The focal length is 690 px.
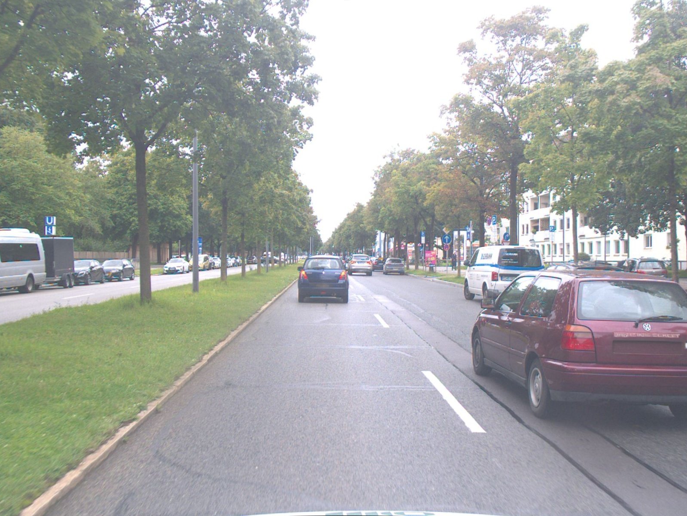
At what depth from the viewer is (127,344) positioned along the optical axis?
10163 millimetres

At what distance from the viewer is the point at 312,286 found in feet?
71.7

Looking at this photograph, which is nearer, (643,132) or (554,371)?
(554,371)

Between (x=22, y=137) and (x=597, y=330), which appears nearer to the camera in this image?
(x=597, y=330)

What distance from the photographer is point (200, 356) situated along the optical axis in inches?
369

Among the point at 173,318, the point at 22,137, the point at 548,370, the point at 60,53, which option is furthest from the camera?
the point at 22,137

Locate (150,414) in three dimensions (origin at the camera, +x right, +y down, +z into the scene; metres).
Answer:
(-1.75, 1.35, 6.29)

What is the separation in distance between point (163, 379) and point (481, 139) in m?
27.9

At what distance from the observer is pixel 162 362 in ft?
27.6

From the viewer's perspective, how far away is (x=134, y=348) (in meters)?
9.91

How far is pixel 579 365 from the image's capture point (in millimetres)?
5897

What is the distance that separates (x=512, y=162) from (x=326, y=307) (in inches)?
510

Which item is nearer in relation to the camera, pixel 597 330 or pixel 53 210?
pixel 597 330

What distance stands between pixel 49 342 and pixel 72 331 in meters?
1.40

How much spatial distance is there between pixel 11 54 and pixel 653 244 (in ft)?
209

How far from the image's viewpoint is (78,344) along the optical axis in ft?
33.1

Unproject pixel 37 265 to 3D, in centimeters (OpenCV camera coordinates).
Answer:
(-1426, 33, 3228)

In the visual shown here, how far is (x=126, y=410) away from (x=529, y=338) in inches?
156

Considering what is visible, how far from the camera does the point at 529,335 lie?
23.2 feet

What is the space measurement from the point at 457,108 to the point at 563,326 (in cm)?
2323

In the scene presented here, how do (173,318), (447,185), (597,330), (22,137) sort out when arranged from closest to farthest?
1. (597,330)
2. (173,318)
3. (447,185)
4. (22,137)

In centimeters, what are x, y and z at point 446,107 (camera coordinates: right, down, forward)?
(469, -653, 3147)

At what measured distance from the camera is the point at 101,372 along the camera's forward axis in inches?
300
